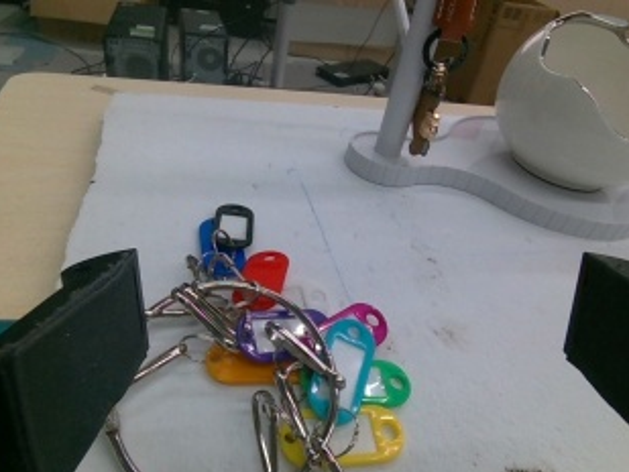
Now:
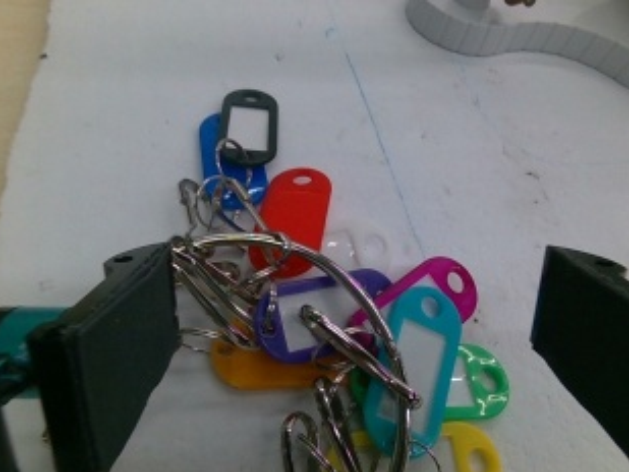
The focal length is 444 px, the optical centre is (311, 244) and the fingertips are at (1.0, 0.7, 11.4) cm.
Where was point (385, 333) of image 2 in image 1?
[322, 342]
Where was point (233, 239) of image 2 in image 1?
[223, 284]
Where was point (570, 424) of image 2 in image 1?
[455, 412]
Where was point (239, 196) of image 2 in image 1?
[227, 264]
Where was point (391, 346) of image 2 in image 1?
[327, 352]
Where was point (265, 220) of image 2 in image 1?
[244, 278]
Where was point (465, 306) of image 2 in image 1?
[379, 334]
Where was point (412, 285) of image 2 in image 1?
[342, 318]
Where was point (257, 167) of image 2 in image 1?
[239, 250]
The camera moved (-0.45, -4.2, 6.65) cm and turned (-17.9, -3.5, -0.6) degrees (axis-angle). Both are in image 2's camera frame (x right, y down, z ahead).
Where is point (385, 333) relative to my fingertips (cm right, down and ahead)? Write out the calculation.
Same point in image 1: (322, 342)
Lens distortion: small
With the camera's turn undone = (322, 342) rotated by (17.9, 3.5, 0.6) degrees = (349, 202)
Parallax in y = 202 - 333 = -131 px
Pixels from centre = 202 - 244 = -42 px
Depth = (focal length · move down - pixels from centre · move ahead) / parallax = (444 · (-4.2) - (-42) · 6.65) / (-131) = (-1864.8 - (-279.3)) / (-131) = -1585.5 / (-131) = 12.1 cm
Right of the camera = (x - centre x) · depth / focal length = (385 - 311) · 12.1 / 444 = 2.0 cm
Down from the camera = (y - centre y) · depth / focal length = (333 - 244) · 12.1 / 444 = 2.4 cm
From the fingertips = (right, down, depth) - fingertips = (2.0, 2.4, 12.1) - (1.0, 0.7, 11.4) = (1.0, 1.7, 0.7) cm
Between the fingers? no
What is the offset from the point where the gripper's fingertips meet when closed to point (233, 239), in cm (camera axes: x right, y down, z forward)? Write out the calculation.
Same point in image 1: (223, 284)
Lens distortion: small
With the camera's turn undone = (223, 284) rotated by (17.9, 3.5, 0.6) degrees = (250, 143)
Parallax in y = 143 - 239 = -96 px
Pixels from centre = 143 - 244 = -101 px
Depth = (focal length · move down - pixels from centre · move ahead) / parallax = (444 · (-4.2) - (-101) · 6.65) / (-96) = (-1864.8 - (-671.65)) / (-96) = -1193.15 / (-96) = 12.4 cm
Right of the camera = (x - centre x) · depth / focal length = (233 - 311) · 12.4 / 444 = -2.2 cm
Down from the camera = (y - centre y) · depth / focal length = (239 - 244) · 12.4 / 444 = -0.1 cm
From the fingertips = (right, down, depth) - fingertips = (-2.2, -0.1, 12.4) - (1.0, 0.7, 11.4) = (-3.2, -0.8, 1.0) cm
Between the fingers? maybe
